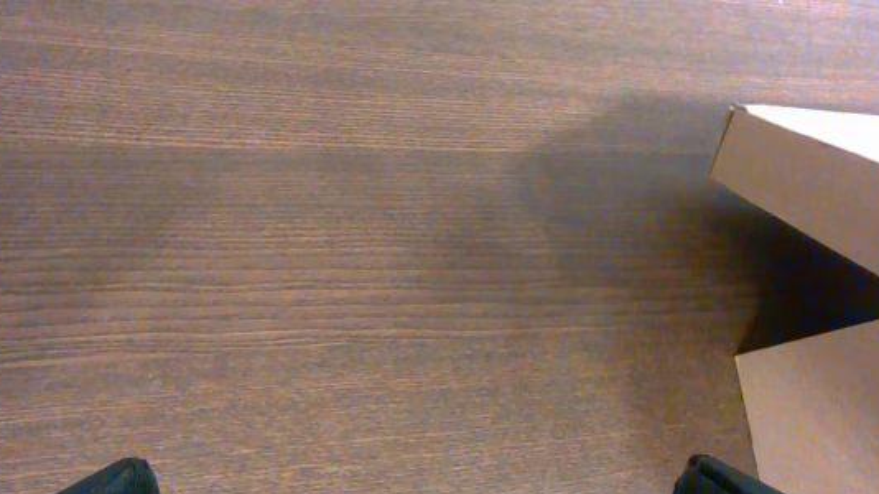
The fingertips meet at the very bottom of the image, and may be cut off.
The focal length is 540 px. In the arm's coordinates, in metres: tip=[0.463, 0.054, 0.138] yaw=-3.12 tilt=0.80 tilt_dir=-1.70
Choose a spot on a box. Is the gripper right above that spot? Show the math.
Box: pixel (845, 172)
Spot straight below the gripper: (366, 482)
Offset right in the image ~ 0.181 m
Offset up in the image ~ 0.120 m
Image right, in the arm's axes = (cos(yaw), sin(yaw)) = (cos(-3.12), sin(-3.12)) = (-1.000, -0.022)
Image up, in the arm's axes = (-sin(yaw), cos(yaw)) = (0.022, -1.000)
Move = offset right * image right + offset up * image up = 0.181 * (-1.000, -0.022) + 0.120 * (0.022, -1.000) = (-0.178, -0.124) m
Target = tip + move = (0.463, 0.054) + (-0.178, -0.124) = (0.285, -0.070) m
Distance to move = sqrt((-0.178)**2 + (-0.124)**2) = 0.217 m
Lined up (within 0.02 m)? 0.217 >= 0.02, so no
